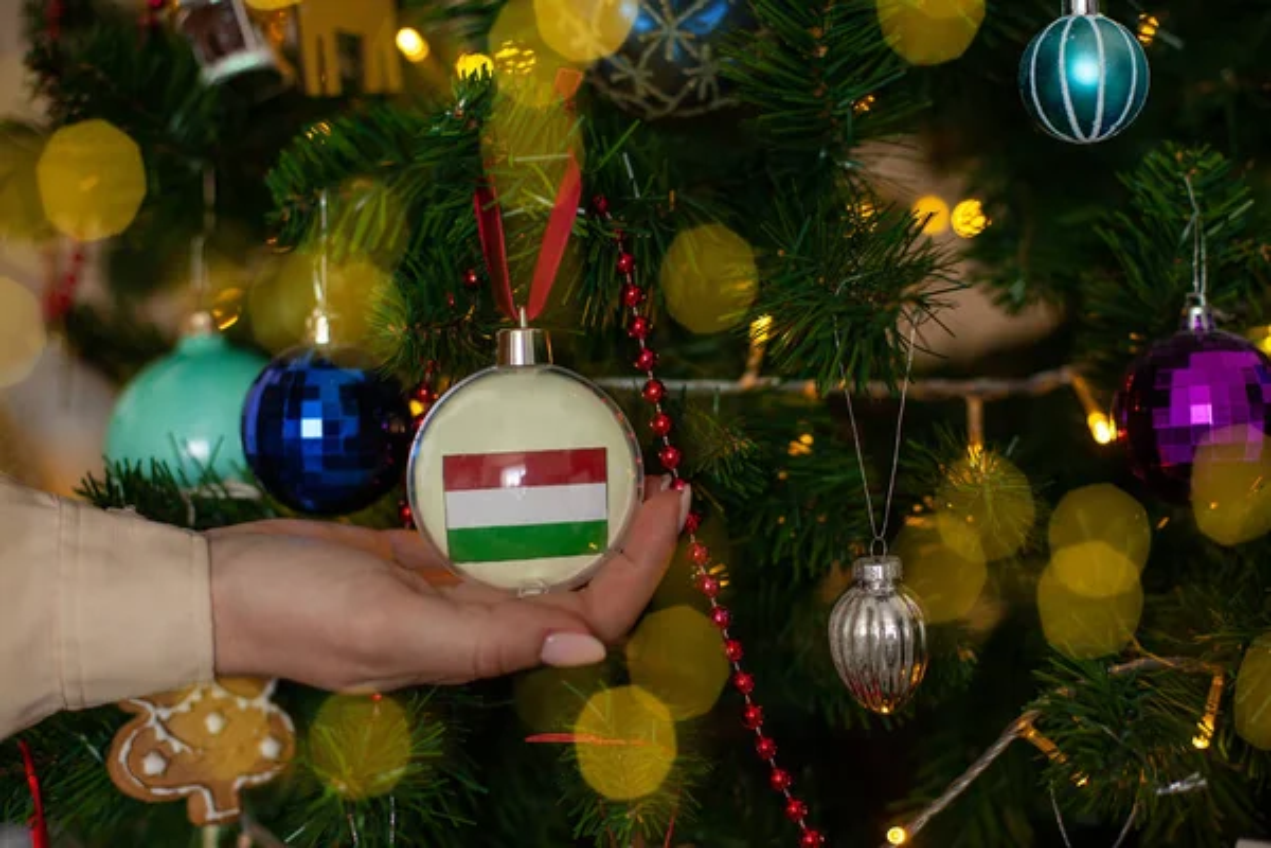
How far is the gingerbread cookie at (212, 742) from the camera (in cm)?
61.9
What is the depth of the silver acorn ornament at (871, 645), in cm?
58.9
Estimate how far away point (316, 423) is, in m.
0.647
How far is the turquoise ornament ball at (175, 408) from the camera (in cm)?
83.1
